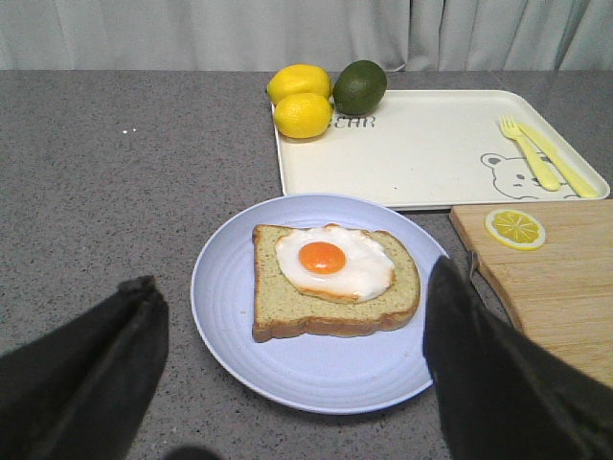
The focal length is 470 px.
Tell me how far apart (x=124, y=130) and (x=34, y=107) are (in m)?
0.139

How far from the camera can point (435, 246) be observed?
16.79 inches

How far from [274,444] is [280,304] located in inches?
3.92

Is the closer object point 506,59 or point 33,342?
point 33,342

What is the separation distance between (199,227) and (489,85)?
21.51 inches

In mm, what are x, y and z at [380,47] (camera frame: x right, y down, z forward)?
(119, -261, 764)

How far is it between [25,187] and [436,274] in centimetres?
51.8

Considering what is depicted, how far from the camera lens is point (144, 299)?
96 mm

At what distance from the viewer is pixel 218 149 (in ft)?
1.907

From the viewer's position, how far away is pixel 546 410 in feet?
0.231

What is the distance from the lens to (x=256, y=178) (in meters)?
0.540

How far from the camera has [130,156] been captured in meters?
0.559

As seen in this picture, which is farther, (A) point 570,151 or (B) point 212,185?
(A) point 570,151

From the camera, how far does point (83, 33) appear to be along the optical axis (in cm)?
68.4

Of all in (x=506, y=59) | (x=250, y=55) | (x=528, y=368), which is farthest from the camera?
(x=506, y=59)

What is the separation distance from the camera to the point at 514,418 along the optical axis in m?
0.077

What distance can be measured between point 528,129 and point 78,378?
682mm

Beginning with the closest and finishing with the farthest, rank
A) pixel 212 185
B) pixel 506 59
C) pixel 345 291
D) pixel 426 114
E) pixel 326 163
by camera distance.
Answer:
1. pixel 345 291
2. pixel 212 185
3. pixel 326 163
4. pixel 426 114
5. pixel 506 59

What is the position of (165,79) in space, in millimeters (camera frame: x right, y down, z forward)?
(-216, -197, 716)

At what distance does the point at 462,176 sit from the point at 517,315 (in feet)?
0.695

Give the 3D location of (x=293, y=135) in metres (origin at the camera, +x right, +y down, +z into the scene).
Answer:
(-0.017, -0.091, 0.586)

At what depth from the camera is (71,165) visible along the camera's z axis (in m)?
0.539

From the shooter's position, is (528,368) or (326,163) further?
(326,163)
